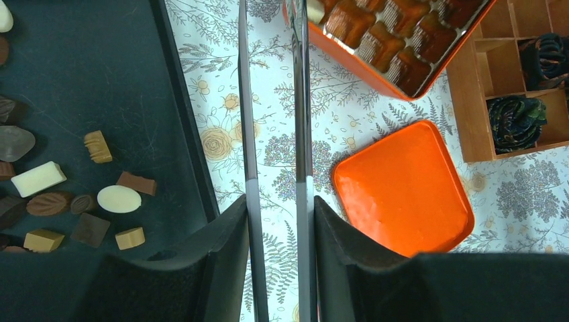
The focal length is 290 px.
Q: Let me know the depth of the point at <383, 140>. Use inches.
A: 15.5
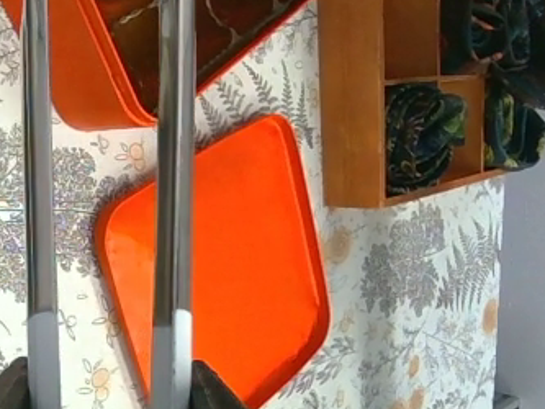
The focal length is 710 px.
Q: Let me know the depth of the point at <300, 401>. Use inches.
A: 21.9
